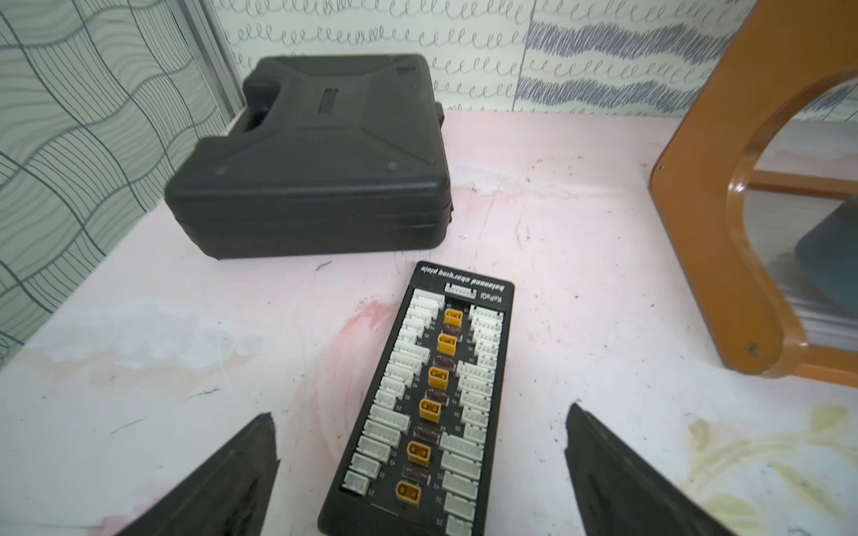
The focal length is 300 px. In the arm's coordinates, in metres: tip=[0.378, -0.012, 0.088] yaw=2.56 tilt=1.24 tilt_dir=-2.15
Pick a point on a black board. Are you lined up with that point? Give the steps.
Black board: at (432, 403)
Spot straight below the gripper: (424, 471)
Gap right in the image ≈ 0.004 m
Gap up in the image ≈ 0.027 m
Image right, in the arm's axes = (cos(yaw), sin(yaw)) = (cos(2.56), sin(2.56)) = (-0.836, 0.549)
Image up, in the arm's axes = (-sin(yaw), cos(yaw)) = (-0.549, -0.836)
Move = gap right × image right + gap up × image up = 0.004 × (-0.836, 0.549) + 0.027 × (-0.549, -0.836) = (-0.018, -0.020) m
Goal = tip + move = (0.378, -0.012) + (-0.018, -0.020) = (0.360, -0.032) m
Length of the move = √((-0.018)² + (-0.020)²) = 0.027 m
Lined up (within 0.02 m)? 0.027 ≥ 0.02, so no
